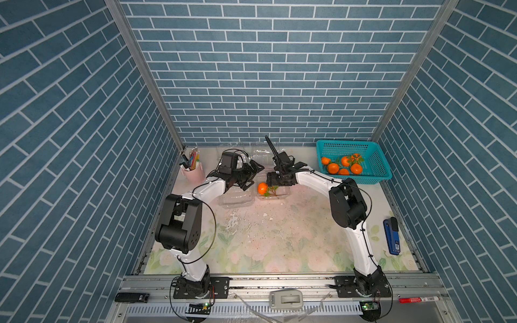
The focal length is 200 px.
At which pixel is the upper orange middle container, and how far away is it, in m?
(345, 160), 1.096 m
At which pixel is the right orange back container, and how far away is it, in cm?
(356, 168), 107.9 cm
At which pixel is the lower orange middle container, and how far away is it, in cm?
(356, 156), 110.4 cm
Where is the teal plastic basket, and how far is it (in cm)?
(375, 169), 108.4 cm
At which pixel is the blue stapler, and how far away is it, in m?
(391, 224), 0.875 m
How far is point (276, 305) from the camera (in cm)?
69.0
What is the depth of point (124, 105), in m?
0.783
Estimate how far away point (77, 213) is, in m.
0.587
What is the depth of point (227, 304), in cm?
72.0
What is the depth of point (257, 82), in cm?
94.5
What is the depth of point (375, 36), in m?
0.804
